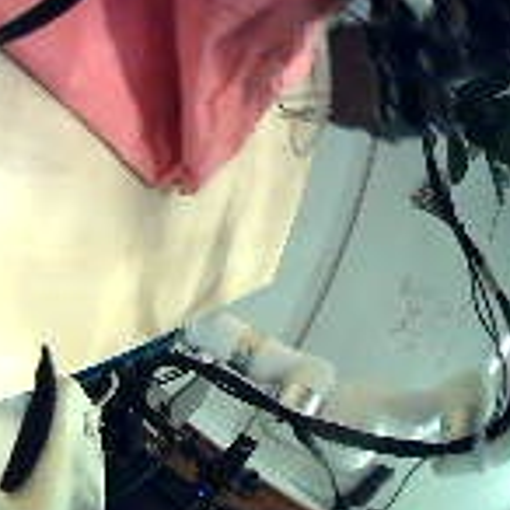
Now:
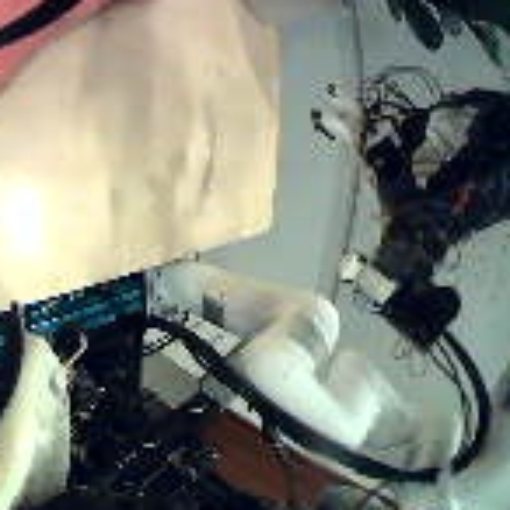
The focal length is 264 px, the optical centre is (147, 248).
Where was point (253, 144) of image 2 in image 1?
[282, 213]
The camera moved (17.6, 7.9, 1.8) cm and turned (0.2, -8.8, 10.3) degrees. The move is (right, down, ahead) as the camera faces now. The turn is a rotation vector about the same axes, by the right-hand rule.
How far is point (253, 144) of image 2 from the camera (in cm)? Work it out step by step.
In image 1: (282, 213)
Lens distortion: too large to triangulate
Estimated depth ≈ 55.2 cm
